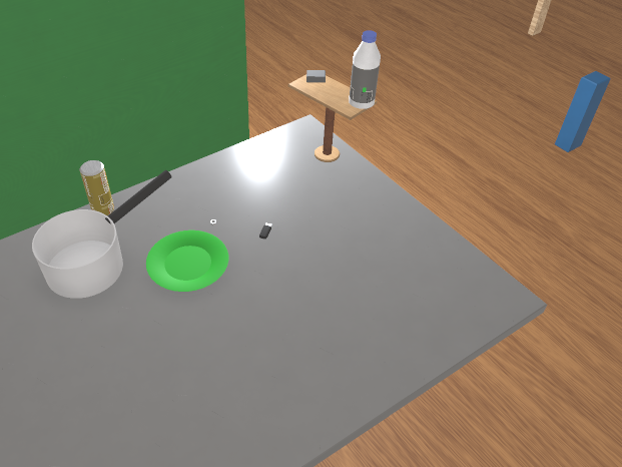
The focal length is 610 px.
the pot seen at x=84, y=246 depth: 1.3 m
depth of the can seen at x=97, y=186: 1.3 m
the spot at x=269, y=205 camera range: 1.5 m
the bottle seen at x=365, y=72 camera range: 1.4 m
